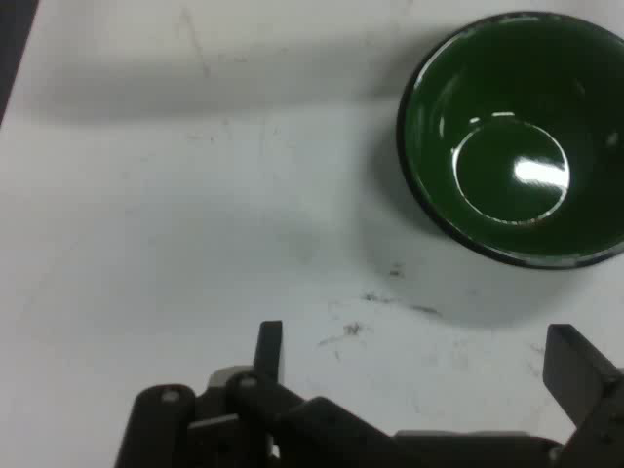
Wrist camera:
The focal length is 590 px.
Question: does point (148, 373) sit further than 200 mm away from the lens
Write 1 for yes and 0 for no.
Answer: 1

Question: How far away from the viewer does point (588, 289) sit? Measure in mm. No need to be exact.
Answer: About 361 mm.

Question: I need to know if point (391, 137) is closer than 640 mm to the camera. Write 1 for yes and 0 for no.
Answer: 1

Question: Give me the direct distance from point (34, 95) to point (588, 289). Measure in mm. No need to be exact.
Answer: About 392 mm.

